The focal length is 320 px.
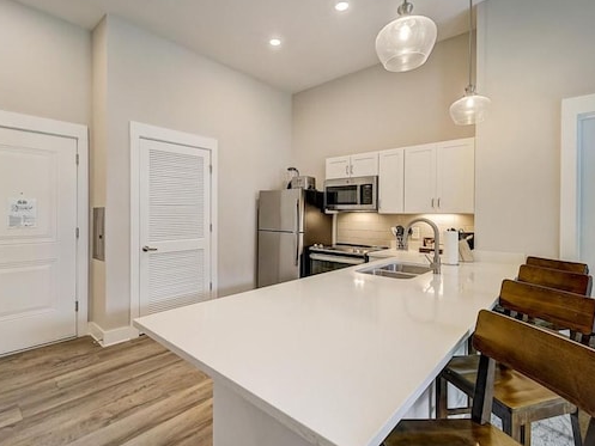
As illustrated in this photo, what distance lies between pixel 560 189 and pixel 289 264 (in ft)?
8.83

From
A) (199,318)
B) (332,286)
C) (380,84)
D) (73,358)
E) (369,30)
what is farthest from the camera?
(380,84)

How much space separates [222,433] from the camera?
4.46ft

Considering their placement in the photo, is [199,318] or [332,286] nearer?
[199,318]

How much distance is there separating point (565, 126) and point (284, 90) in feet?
11.1

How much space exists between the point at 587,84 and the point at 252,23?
2870 millimetres

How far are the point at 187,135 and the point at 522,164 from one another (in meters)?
3.29

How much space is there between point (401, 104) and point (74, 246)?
399cm

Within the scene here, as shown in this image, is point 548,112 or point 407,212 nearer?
point 548,112

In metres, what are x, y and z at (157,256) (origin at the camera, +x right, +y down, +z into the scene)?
(-1.52, 0.36, 3.34)

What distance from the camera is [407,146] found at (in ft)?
12.8

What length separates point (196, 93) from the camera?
12.0 feet

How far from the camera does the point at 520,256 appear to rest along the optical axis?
9.57ft

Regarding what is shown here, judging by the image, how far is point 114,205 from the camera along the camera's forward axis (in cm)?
298

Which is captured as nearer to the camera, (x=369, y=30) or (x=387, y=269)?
(x=387, y=269)

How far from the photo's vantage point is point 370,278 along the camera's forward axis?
2163 millimetres

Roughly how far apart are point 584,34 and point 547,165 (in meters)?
1.02

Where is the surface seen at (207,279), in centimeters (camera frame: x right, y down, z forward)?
(-111, 68, 384)

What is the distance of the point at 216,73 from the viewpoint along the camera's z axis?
3855 millimetres

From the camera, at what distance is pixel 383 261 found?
277 cm

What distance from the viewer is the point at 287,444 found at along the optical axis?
43.0 inches

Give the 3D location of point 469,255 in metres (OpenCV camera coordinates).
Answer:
(1.54, 0.29, 3.05)

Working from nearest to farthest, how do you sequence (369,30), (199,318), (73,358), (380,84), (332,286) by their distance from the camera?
(199,318), (332,286), (73,358), (369,30), (380,84)
